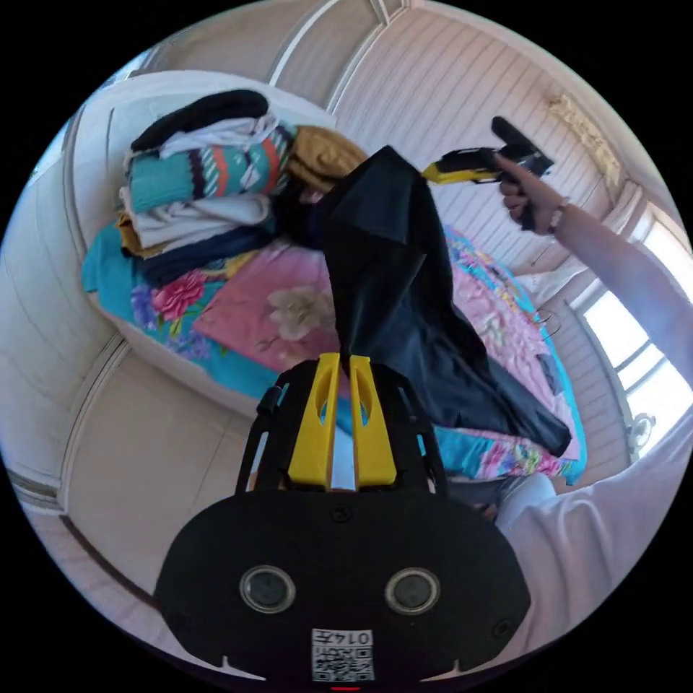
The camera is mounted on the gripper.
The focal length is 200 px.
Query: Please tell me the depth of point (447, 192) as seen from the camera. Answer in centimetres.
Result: 131.6 cm or so.
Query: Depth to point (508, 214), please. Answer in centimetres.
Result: 122.6 cm, roughly.
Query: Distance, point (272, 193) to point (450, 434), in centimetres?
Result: Straight line: 57.3 cm.
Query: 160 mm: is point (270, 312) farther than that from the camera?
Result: yes
